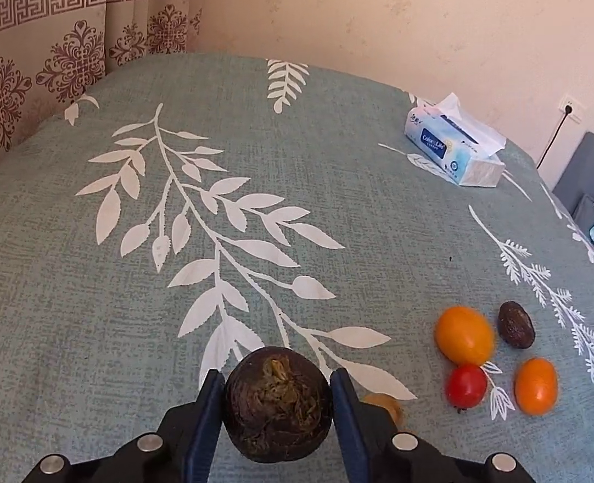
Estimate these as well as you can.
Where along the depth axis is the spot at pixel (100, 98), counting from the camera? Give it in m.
Roughly 0.350 m.
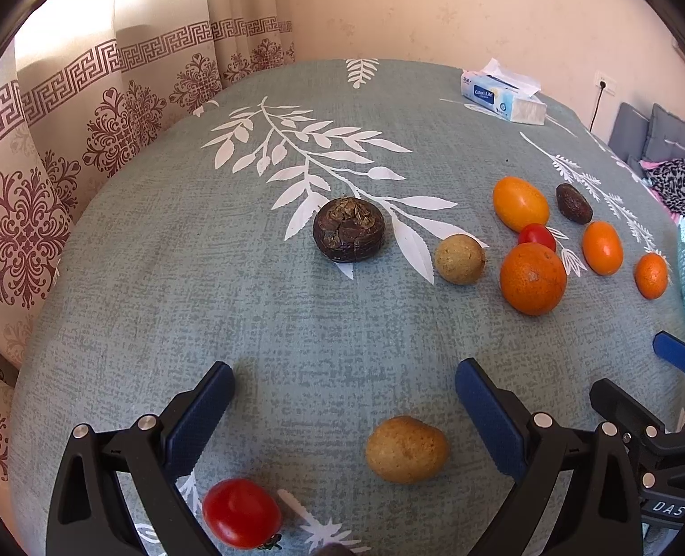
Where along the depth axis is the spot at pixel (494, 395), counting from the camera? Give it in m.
Roughly 0.077 m.
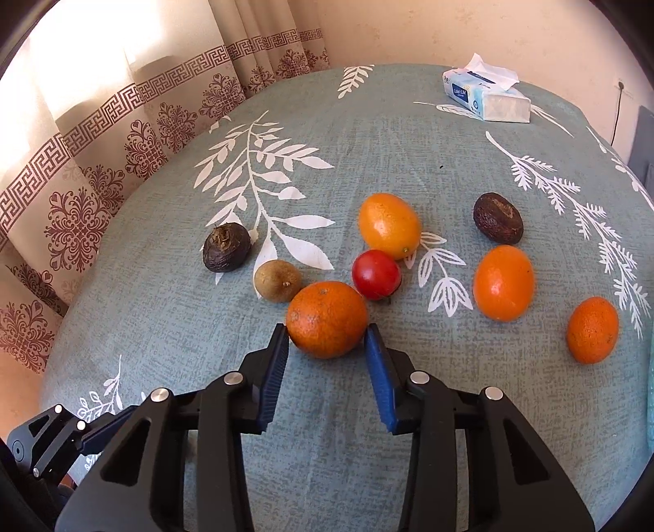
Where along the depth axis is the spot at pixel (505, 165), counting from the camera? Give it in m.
Roughly 0.187 m.
